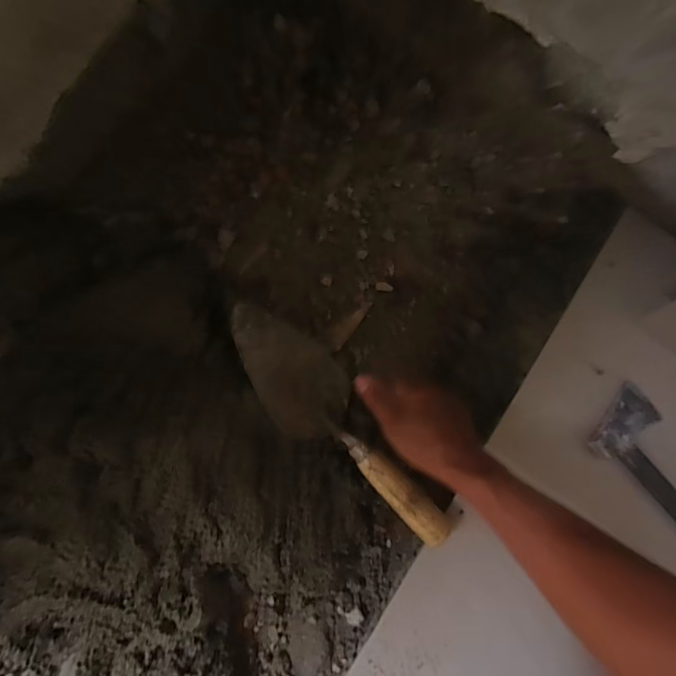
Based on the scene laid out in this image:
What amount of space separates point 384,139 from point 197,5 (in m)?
0.253

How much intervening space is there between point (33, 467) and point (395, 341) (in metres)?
0.394

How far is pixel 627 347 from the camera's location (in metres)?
0.504

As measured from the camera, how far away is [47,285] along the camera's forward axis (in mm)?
454

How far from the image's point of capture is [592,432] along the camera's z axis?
479mm

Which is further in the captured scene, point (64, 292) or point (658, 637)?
point (64, 292)

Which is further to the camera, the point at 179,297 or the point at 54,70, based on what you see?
the point at 179,297

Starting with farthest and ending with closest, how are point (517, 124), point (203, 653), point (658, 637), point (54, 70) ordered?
1. point (517, 124)
2. point (203, 653)
3. point (54, 70)
4. point (658, 637)

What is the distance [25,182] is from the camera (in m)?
0.460

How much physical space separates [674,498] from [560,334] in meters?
0.216

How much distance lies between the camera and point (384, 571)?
0.468m

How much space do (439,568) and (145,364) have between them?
37.2 centimetres

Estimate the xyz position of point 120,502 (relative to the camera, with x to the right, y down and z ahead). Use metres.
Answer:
(-0.215, 0.162, 0.427)

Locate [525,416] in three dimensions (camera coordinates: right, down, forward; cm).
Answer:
(20.8, 8.7, 48.0)

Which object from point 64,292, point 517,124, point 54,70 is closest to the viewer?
point 54,70

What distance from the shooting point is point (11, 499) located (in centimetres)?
42.5

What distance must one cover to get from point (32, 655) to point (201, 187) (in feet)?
1.681

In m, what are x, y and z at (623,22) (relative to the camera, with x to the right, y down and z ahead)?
(0.246, -0.272, 0.372)

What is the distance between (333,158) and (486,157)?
192 mm

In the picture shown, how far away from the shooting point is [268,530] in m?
0.428

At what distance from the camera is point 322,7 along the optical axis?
549 mm

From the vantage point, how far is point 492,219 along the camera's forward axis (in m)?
0.560

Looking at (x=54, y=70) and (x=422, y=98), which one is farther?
(x=422, y=98)
